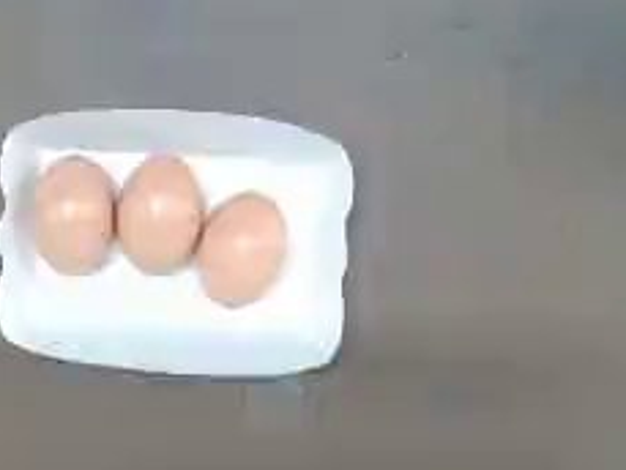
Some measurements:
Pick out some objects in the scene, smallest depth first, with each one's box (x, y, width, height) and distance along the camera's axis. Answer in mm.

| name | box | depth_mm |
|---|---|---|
| brown egg | [118, 156, 87, 117] | 508 |
| brown egg | [197, 191, 90, 118] | 512 |
| brown egg | [30, 156, 85, 120] | 514 |

